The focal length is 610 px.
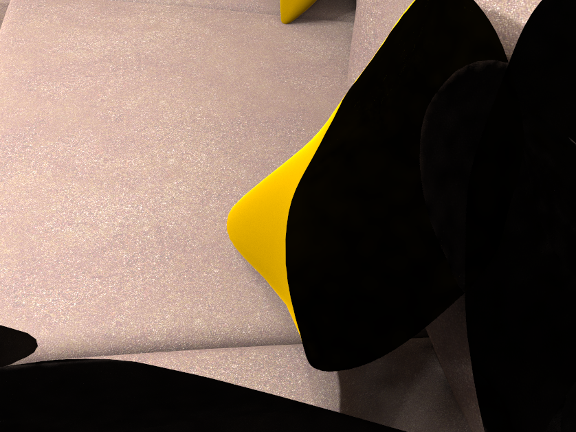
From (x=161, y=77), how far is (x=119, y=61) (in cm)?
10

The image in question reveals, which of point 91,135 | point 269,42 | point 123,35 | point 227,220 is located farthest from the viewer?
point 269,42

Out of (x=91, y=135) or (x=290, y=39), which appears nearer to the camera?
(x=91, y=135)

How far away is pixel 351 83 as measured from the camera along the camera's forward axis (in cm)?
142

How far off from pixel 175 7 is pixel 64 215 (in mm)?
753

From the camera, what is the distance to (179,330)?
3.04 ft

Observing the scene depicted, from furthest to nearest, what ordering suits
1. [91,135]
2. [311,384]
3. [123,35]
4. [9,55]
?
[123,35] → [9,55] → [91,135] → [311,384]

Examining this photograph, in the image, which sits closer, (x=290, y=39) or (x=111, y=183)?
(x=111, y=183)

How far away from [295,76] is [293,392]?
78cm

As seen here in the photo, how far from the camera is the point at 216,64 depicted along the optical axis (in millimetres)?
1367

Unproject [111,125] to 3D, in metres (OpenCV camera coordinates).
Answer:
(-0.33, -0.17, 1.17)

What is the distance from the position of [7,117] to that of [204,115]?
37cm

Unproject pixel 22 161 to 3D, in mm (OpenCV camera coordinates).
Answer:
(-467, -97, 1089)

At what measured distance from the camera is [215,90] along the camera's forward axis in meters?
1.29

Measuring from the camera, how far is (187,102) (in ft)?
4.08

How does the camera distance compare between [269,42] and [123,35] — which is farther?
[269,42]

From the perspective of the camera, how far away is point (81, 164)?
1093mm

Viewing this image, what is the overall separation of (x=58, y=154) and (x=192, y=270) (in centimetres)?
35

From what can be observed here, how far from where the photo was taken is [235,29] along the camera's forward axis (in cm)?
151

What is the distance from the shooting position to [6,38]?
4.42 ft

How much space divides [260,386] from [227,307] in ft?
0.46

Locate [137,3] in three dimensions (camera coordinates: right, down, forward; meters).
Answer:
(-0.38, -0.53, 1.53)

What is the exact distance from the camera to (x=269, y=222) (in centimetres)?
92
